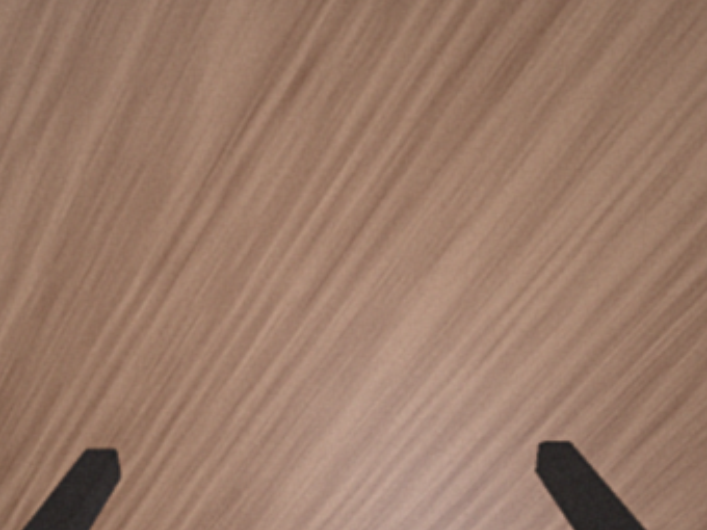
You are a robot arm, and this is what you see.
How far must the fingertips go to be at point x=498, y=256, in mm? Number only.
138
